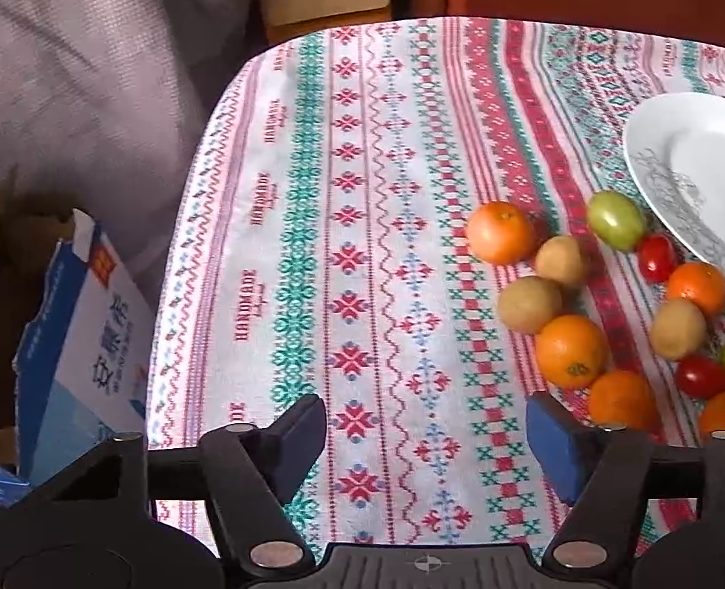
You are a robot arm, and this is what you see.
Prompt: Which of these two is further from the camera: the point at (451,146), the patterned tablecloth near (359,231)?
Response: I think the point at (451,146).

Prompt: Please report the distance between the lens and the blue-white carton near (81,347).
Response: I'd say 37.6 centimetres.

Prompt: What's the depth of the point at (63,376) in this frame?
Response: It's roughly 34.6 centimetres from the lens.

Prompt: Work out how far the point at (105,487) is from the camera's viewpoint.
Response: Roughly 8.2 centimetres from the viewpoint.

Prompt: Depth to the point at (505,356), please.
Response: Estimated at 22.4 centimetres.

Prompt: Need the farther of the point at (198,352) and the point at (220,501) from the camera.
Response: The point at (198,352) is more distant.

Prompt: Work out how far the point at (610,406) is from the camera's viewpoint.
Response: Maybe 18.4 centimetres.

